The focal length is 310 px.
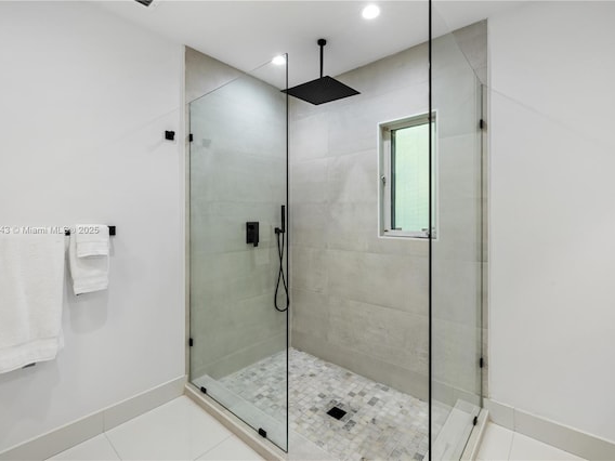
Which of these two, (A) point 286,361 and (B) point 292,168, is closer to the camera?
(A) point 286,361

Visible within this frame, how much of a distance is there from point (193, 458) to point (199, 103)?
2.17m

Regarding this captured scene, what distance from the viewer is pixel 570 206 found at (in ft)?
5.42

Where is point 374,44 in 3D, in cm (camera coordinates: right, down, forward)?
(46, -129, 216)

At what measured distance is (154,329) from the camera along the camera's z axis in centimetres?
209

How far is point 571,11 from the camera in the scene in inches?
64.8

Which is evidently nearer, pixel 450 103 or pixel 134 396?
pixel 450 103

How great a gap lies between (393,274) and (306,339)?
104 centimetres

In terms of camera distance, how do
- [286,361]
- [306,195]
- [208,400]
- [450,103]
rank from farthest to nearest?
[306,195]
[208,400]
[286,361]
[450,103]

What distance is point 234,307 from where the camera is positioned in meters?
2.07

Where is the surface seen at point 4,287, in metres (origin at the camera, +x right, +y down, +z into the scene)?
(-1.44, 0.27, 1.47)

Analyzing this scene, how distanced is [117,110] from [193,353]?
1.70 m

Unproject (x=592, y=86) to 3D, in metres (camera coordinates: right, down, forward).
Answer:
(1.45, -0.74, 1.59)

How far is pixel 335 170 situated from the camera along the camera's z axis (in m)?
2.56

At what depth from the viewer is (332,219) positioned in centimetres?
260

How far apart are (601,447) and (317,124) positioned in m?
2.66

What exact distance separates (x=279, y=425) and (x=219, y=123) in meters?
1.86

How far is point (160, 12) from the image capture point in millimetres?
1848

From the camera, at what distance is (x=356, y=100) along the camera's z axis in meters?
2.41

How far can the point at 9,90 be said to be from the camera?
1528 mm

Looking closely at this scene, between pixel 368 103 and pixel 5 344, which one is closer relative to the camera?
pixel 5 344

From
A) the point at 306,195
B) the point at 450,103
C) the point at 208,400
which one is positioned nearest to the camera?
the point at 450,103

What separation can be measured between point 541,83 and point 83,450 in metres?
3.22
